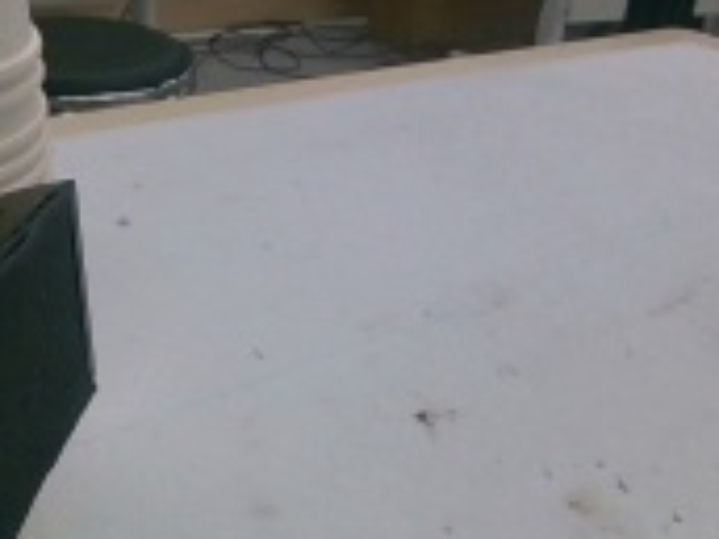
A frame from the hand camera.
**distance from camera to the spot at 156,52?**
It's roughly 123.5 centimeters from the lens.

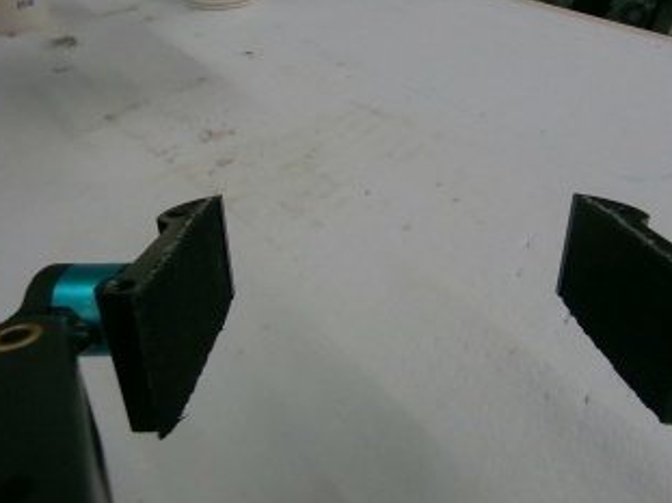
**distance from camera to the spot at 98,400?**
It's roughly 16.6 centimeters from the lens.

